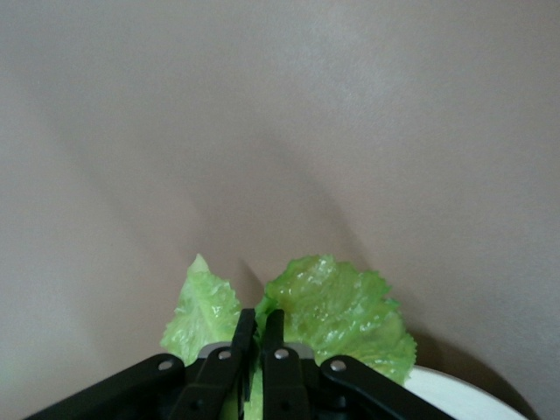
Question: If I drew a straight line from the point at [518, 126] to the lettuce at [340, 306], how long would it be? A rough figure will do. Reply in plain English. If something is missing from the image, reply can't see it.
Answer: As the crow flies, the point at [518, 126] to the lettuce at [340, 306] is 151 millimetres.

